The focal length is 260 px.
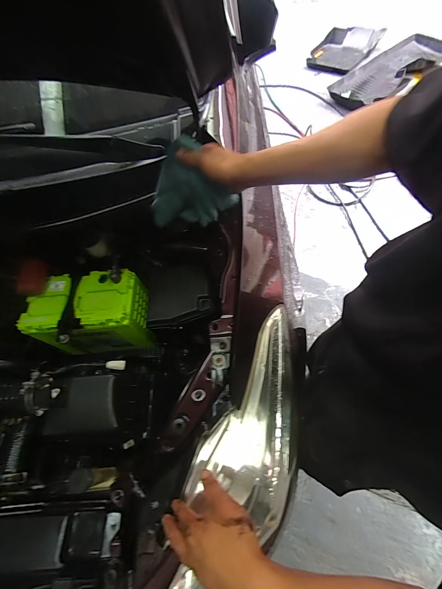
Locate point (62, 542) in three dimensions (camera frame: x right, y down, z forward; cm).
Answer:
(-27.0, 42.4, 44.4)

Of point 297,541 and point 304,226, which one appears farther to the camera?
point 304,226

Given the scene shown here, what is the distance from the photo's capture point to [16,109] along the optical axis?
1.800 ft

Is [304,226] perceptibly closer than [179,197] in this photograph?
No

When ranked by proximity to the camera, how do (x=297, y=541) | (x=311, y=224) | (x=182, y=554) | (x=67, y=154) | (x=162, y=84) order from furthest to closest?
(x=311, y=224)
(x=297, y=541)
(x=67, y=154)
(x=162, y=84)
(x=182, y=554)

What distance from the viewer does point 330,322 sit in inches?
51.78

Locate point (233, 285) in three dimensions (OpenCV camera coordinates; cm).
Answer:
(2.4, -1.8, 49.8)

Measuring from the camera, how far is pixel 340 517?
1008mm

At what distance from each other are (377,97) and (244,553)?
266.1 cm

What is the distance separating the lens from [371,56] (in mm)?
2013

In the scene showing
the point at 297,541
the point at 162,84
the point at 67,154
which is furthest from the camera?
the point at 297,541

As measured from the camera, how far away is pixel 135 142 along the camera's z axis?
0.538 meters

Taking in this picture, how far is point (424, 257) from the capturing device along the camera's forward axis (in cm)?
24.6

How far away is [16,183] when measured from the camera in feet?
1.697

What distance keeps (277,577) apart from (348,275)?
142.9 centimetres

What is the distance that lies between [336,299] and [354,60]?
203.1 centimetres

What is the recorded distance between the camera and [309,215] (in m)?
1.532

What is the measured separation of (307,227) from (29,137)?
1.367m

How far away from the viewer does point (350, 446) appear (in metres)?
0.415

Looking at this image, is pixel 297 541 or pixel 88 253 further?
pixel 297 541

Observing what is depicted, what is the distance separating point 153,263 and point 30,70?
0.381m

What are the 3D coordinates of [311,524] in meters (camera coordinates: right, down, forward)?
(0.346, 0.881, 0.993)

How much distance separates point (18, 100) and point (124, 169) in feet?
0.891
